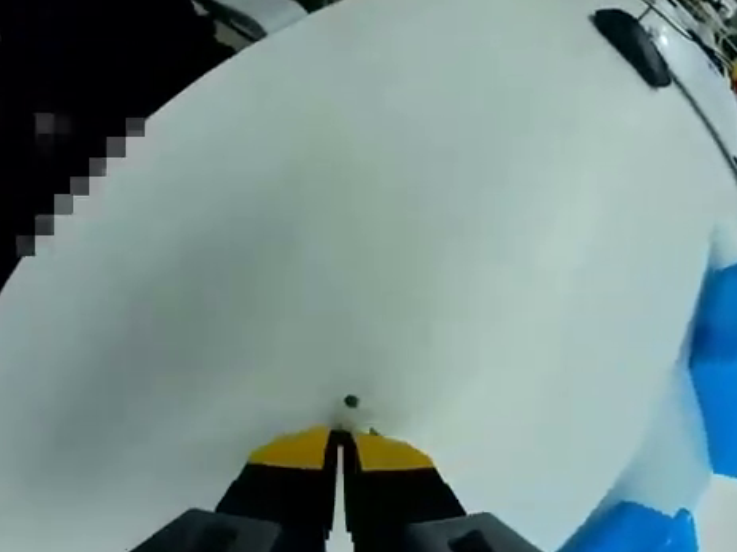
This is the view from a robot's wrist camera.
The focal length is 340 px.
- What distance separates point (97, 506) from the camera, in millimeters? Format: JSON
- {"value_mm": 97}
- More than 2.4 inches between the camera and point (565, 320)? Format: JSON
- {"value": true}
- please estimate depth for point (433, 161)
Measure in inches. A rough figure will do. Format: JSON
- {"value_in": 6}
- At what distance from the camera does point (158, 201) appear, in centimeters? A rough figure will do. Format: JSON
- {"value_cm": 13}
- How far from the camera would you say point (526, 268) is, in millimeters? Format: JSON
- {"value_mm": 141}
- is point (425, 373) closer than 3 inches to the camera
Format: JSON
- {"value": false}
